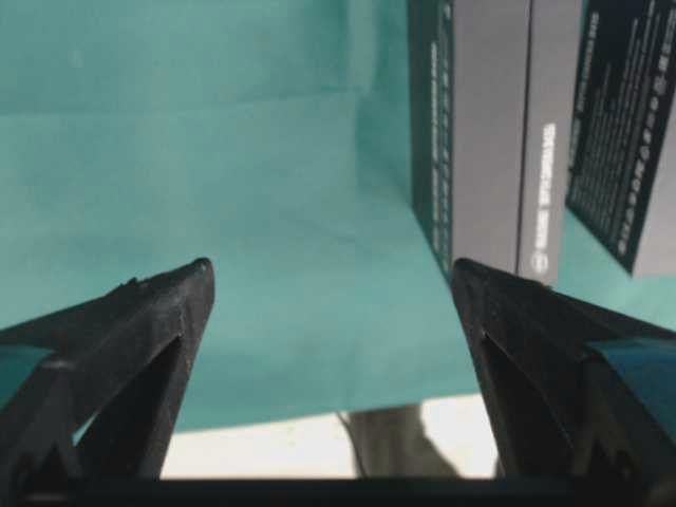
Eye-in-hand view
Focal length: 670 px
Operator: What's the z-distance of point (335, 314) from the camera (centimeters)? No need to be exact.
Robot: 43 centimeters.
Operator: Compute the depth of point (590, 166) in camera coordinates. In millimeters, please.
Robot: 367 millimeters.
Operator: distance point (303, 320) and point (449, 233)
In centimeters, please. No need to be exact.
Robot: 14 centimeters.
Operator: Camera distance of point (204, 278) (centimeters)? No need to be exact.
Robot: 16 centimeters.
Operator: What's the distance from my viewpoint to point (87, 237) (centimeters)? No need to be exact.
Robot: 38 centimeters.
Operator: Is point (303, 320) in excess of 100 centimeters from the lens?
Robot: No.
